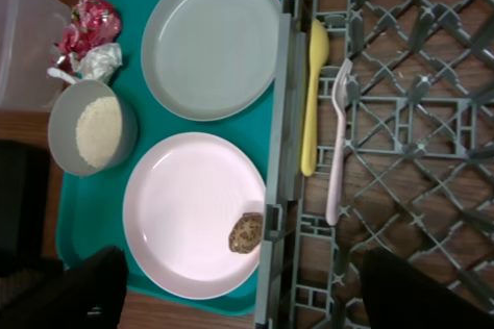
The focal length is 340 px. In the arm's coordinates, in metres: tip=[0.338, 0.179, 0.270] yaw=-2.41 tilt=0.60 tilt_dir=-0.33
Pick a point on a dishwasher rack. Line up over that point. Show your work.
Dishwasher rack: at (452, 23)
Where the gripper would land: (327, 196)
Gap right in the picture ≈ 0.117 m
Gap up in the picture ≈ 0.164 m
Picture right, in the arm's axes = (cos(yaw), sin(yaw)) = (cos(-2.41), sin(-2.41)) = (-0.744, -0.668)
Picture up, in the arm's axes = (-sin(yaw), cos(yaw)) = (0.668, -0.744)
Move = gap right * picture right + gap up * picture up = 0.117 * (-0.744, -0.668) + 0.164 * (0.668, -0.744) = (0.023, -0.200) m
New position = tip + move = (0.338, 0.179) + (0.023, -0.200) = (0.361, -0.021) m
Length of the move = sqrt(0.023^2 + (-0.200)^2) = 0.201 m
Already lined up (within 0.02 m)? 0.201 >= 0.02, so no
